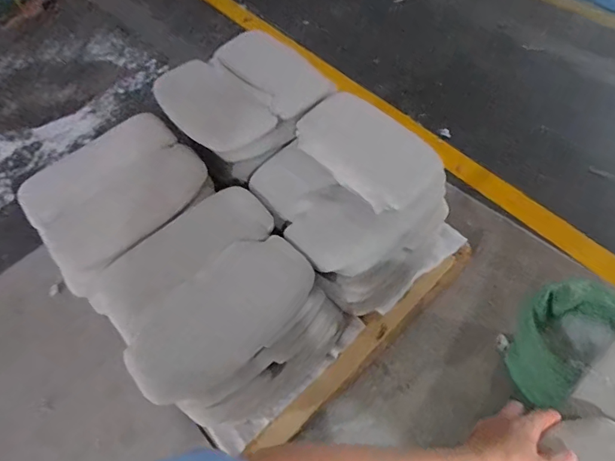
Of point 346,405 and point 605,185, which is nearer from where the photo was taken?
point 346,405

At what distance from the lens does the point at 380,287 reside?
4.556ft

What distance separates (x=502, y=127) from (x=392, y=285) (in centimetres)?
121.0

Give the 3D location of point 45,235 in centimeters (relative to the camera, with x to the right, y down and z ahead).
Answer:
(-74.9, 1.3, 149.1)

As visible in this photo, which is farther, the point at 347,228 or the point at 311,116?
the point at 311,116

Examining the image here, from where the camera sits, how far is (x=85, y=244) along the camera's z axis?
135.0 centimetres

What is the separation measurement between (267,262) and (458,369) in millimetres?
706

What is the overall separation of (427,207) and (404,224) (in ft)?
0.26

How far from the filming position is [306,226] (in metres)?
1.26

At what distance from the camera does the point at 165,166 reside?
56.81 inches

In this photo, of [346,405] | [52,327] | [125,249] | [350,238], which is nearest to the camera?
[350,238]

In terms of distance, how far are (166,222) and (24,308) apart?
0.75 metres

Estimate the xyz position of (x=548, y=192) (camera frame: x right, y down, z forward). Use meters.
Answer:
(1.131, -0.180, 2.042)

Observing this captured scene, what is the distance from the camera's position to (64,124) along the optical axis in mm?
2411

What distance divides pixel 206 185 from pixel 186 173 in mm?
76

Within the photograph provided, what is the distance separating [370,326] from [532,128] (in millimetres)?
1317

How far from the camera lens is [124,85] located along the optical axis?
2626 millimetres

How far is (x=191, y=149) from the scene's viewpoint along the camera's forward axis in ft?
4.85

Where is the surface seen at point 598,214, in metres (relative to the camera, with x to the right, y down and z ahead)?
(1.285, -0.074, 1.889)

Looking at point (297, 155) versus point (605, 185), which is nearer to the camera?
point (297, 155)

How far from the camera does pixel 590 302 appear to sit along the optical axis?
79.8 centimetres

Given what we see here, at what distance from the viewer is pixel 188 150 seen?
1.46 metres

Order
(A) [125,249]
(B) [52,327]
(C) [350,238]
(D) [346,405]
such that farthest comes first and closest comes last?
(B) [52,327] > (D) [346,405] > (A) [125,249] > (C) [350,238]
